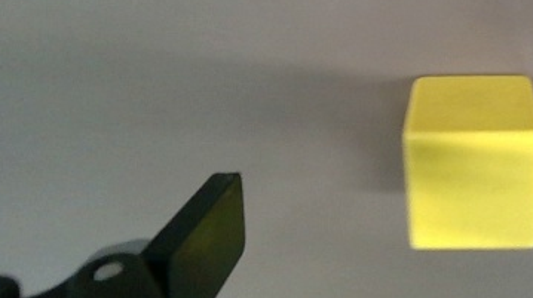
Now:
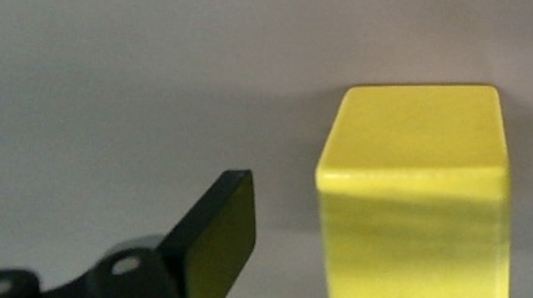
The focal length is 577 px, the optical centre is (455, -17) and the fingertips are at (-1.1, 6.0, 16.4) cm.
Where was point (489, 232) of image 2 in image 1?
[528, 179]
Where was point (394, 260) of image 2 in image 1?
[459, 200]
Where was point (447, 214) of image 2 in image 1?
[497, 165]
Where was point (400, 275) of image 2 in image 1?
[463, 211]
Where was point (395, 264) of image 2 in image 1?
[460, 203]
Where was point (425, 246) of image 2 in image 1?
[481, 190]
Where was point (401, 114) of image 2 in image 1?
[458, 95]
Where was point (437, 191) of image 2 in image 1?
[491, 147]
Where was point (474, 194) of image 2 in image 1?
[517, 150]
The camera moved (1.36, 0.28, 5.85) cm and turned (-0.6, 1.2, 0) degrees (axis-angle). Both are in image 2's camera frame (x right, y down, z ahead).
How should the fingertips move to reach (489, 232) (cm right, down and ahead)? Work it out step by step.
Match in image 1: (528, 179)
Lens distortion: small
Corrected for the turn = (528, 179) rotated by (0.6, -1.2, 0) degrees = (516, 172)
Shift in y = 172 - 232 = -60 px
Pixels from centre = 172 - (-17) = 189 px
Depth = (focal length * move down - pixels from centre * move ahead) / shift = (577 * 0.28 - 189 * 5.85) / (-60) = (161.56 - 1105.65) / (-60) = -944.09 / (-60) = 15.7 cm
Right of the camera = (x - centre x) * depth / focal length = (489 - 455) * 15.7 / 577 = 0.9 cm
Down from the camera = (y - centre y) * depth / focal length = (232 - (-17)) * 15.7 / 577 = 6.8 cm
Offset = (right, down, depth) - fingertips = (0.9, 6.8, 15.7) - (-1.1, 6.0, 16.4) = (2.0, 0.8, -0.7) cm
Is that point where the fingertips would close? maybe
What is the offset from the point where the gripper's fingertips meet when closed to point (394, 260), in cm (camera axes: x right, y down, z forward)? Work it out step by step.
Match in image 1: (459, 200)
Lens distortion: small
Corrected for the turn = (459, 200) rotated by (0.6, -1.2, 0) degrees = (447, 193)
Shift in y = 193 - 260 = -67 px
Pixels from centre = 193 - (-17) = 210 px
Depth = (focal length * move down - pixels from centre * move ahead) / shift = (577 * 0.28 - 210 * 5.85) / (-67) = (161.56 - 1228.5) / (-67) = -1066.94 / (-67) = 15.9 cm
Right of the camera = (x - centre x) * depth / focal length = (394 - 455) * 15.9 / 577 = -1.7 cm
Down from the camera = (y - centre y) * depth / focal length = (260 - (-17)) * 15.9 / 577 = 7.6 cm
Offset = (right, down, depth) - fingertips = (-1.7, 7.6, 15.9) - (-1.1, 6.0, 16.4) = (-0.6, 1.6, -0.5) cm
Is that point where the fingertips would close? maybe
